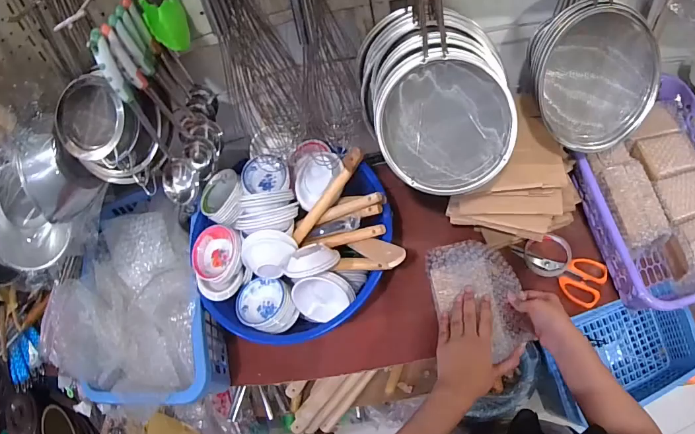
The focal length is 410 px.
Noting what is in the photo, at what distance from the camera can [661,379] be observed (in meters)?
0.79

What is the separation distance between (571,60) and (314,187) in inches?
16.54

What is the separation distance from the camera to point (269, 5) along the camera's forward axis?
1.582ft

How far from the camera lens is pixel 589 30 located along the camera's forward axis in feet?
1.46

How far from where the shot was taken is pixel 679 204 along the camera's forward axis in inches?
20.87

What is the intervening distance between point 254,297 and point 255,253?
9.2 cm

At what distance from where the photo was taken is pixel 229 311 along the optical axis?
614 millimetres

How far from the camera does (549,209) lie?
1.849 feet

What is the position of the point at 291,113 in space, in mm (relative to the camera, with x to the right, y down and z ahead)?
(-95, -161, 637)

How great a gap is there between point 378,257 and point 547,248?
32.3 cm

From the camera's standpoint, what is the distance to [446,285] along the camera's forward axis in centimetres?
59.2

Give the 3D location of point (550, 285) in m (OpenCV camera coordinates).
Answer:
(0.342, 0.127, 0.635)

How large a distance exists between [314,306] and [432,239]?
24.6 centimetres

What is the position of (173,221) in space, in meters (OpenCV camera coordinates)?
(-0.328, 0.018, 0.711)

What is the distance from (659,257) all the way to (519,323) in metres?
0.31

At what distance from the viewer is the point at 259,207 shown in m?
0.61

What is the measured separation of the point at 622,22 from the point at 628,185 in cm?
28.3

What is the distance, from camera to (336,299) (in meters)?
0.63
